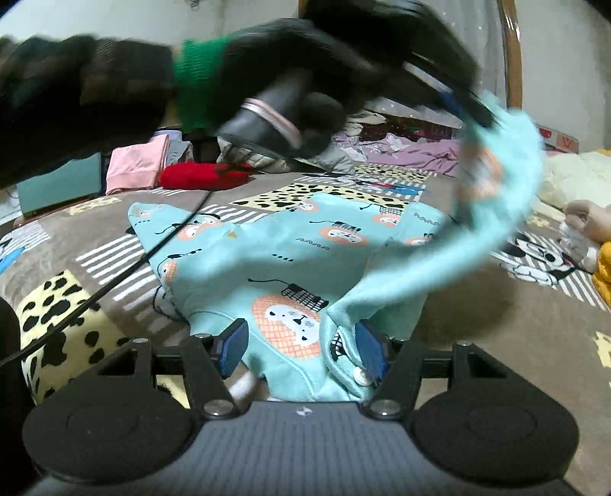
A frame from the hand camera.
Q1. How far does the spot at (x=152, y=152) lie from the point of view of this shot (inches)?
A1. Approx. 26.2 in

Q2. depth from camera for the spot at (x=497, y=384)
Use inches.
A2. Approx. 2.2 in

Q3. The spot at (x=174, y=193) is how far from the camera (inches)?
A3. Approx. 23.8 in

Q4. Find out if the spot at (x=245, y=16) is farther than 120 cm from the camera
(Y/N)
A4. Y

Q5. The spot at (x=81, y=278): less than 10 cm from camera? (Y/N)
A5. N

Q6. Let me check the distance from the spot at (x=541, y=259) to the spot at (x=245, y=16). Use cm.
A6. Approx. 258.0 cm

